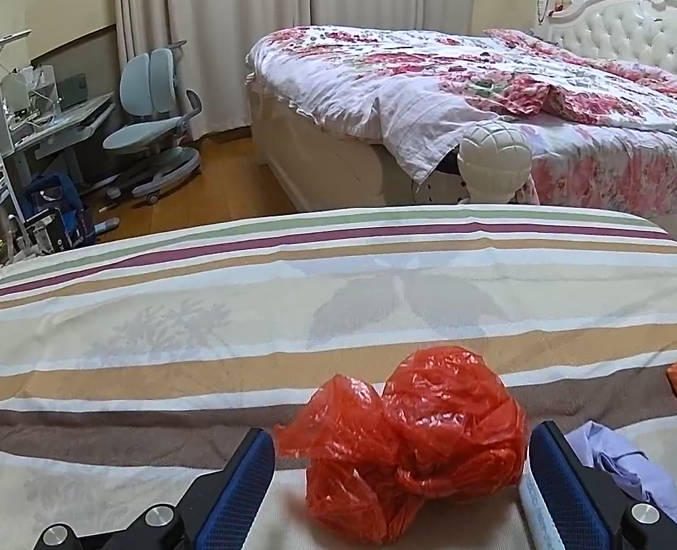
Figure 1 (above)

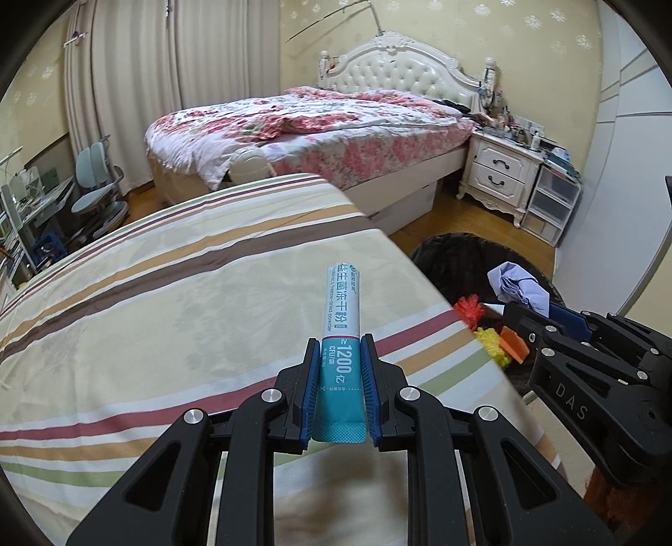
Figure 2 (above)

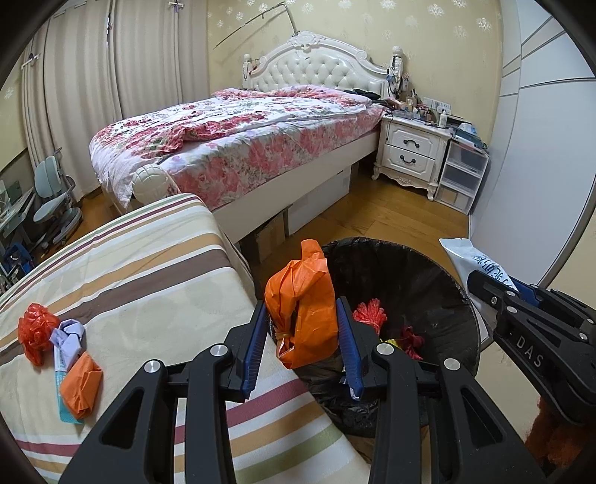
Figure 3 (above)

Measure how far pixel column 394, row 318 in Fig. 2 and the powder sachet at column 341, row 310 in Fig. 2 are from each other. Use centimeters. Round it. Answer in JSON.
{"estimate_cm": 7}
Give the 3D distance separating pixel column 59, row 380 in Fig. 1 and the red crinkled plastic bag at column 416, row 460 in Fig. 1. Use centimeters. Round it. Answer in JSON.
{"estimate_cm": 20}
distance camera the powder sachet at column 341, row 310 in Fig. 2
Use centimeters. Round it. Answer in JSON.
{"estimate_cm": 13}
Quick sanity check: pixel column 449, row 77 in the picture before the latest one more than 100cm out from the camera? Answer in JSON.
{"estimate": true}
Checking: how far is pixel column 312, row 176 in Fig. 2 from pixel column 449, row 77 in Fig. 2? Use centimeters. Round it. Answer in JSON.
{"estimate_cm": 206}
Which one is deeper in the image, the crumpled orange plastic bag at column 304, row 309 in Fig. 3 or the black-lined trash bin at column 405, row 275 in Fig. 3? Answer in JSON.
{"estimate": "black-lined trash bin"}
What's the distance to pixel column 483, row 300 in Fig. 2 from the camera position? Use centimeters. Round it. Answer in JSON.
{"estimate_cm": 41}
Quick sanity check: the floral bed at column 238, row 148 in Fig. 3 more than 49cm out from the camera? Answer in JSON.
{"estimate": true}
